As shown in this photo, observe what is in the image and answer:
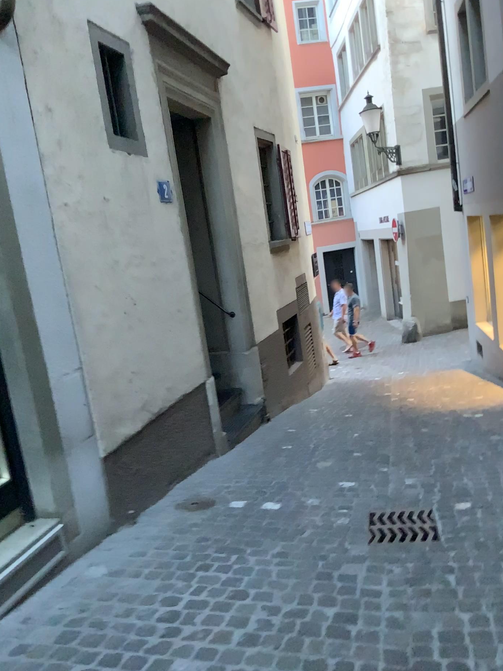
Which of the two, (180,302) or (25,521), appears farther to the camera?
(180,302)

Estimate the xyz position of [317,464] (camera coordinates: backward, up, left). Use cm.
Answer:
(-455, -101, -51)

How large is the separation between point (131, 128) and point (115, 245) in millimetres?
974

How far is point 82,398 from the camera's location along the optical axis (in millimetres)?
3200

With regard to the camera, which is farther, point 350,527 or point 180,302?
point 180,302

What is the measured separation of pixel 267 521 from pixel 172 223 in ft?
7.77

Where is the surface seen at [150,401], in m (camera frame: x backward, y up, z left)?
(-4.00, -0.45, 0.69)

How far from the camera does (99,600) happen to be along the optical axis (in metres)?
2.57

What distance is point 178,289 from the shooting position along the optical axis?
4564 mm

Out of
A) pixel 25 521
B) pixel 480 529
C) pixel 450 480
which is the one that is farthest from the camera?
pixel 450 480

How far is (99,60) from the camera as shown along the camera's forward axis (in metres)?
3.74

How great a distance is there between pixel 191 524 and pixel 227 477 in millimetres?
905

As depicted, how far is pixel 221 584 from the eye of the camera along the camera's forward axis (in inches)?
105

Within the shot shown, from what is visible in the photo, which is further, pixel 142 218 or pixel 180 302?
pixel 180 302

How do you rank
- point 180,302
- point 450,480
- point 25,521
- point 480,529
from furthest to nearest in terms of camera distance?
point 180,302
point 450,480
point 480,529
point 25,521

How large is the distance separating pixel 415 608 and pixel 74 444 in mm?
1844

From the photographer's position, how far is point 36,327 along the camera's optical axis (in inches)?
112

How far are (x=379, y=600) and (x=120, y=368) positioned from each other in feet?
6.66

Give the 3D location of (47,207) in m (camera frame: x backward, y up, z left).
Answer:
(-3.03, 0.67, 1.07)

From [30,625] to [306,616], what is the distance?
1.14 metres

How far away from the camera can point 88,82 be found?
3.54m

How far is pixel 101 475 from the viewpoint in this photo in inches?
134

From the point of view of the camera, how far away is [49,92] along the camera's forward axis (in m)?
3.14
